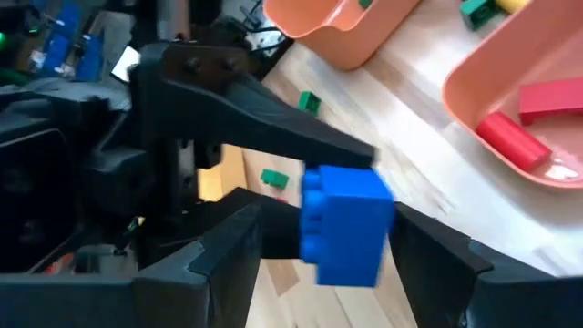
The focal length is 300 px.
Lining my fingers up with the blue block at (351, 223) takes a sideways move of 0.6 centimeters right.
